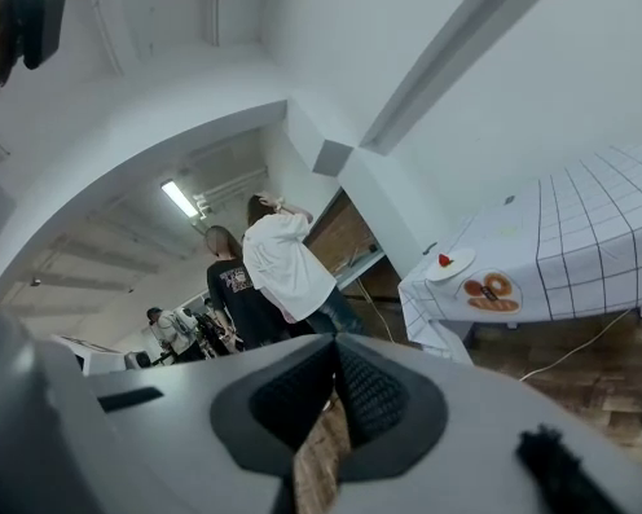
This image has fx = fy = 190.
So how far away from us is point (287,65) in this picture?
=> 46.0in
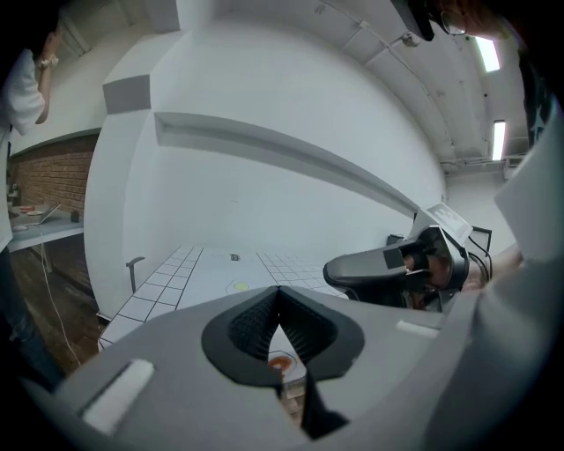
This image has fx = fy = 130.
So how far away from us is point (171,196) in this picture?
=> 25.3in
